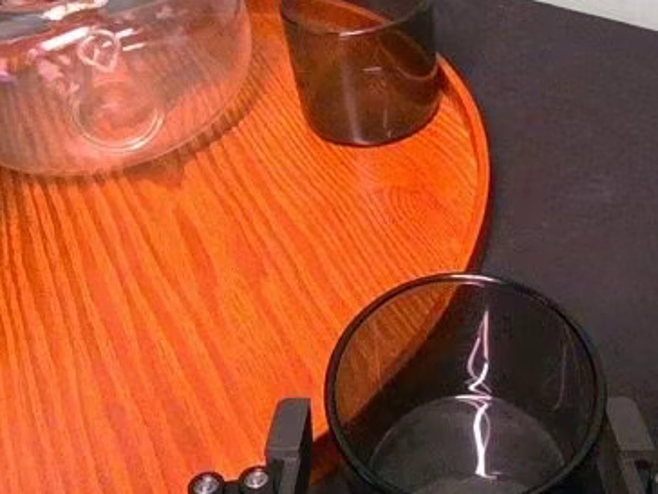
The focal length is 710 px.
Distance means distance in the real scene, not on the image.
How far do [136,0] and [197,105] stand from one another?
0.049 m

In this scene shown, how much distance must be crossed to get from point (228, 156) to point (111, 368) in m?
0.112

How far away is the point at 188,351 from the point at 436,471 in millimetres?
99

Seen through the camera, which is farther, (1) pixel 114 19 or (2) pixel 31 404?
(1) pixel 114 19

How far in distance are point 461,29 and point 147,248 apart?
21.1 cm

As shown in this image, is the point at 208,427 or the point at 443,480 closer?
the point at 443,480

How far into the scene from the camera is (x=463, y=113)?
0.311 m

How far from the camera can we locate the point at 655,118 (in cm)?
30.8

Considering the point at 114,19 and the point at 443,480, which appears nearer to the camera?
the point at 443,480

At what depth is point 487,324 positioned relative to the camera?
19.5 cm

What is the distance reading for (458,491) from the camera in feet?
0.643

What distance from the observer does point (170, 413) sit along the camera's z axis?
24.0cm

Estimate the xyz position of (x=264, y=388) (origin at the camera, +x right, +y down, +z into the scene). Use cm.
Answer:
(-2.0, 4.6, 24.0)

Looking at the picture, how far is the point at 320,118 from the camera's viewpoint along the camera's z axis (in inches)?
12.48

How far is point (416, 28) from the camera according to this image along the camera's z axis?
285mm

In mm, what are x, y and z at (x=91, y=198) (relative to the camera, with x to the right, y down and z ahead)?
(-102, -22, 325)

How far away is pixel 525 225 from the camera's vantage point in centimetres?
27.6
